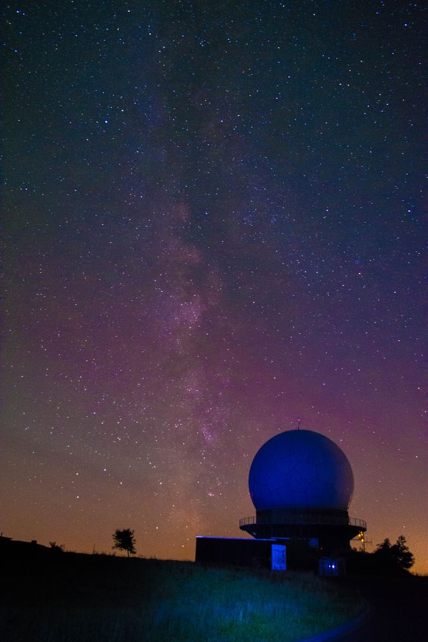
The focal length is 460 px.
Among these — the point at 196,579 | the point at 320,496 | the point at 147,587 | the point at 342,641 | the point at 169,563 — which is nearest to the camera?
the point at 342,641

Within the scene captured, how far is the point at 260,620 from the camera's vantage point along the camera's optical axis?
1072 cm

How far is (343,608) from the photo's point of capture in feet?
46.0

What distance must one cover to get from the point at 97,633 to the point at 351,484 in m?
45.3

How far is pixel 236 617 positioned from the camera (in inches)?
416

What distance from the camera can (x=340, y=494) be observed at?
4591 centimetres

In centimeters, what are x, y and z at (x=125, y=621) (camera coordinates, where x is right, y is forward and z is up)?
(-158, 830, -537)

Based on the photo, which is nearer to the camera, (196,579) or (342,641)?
(342,641)

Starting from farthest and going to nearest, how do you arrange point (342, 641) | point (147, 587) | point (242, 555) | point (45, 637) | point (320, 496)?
point (320, 496)
point (242, 555)
point (147, 587)
point (342, 641)
point (45, 637)

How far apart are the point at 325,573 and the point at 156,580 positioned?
25910mm

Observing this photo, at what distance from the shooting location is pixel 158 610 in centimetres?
1026

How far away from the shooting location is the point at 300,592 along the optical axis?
54.0 ft

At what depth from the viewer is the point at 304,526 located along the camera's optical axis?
43.3m

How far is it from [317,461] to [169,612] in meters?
38.1

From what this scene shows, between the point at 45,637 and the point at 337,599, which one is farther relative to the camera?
the point at 337,599

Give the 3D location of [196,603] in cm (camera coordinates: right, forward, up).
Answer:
(-46, 1197, -726)

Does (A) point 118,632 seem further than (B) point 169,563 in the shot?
No

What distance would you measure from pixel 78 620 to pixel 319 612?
792 centimetres

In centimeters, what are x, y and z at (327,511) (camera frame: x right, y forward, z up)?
(1086, 4447, -1826)

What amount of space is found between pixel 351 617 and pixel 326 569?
26754mm

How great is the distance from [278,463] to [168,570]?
29659mm

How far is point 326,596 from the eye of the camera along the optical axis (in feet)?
53.5

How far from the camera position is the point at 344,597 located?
16984mm
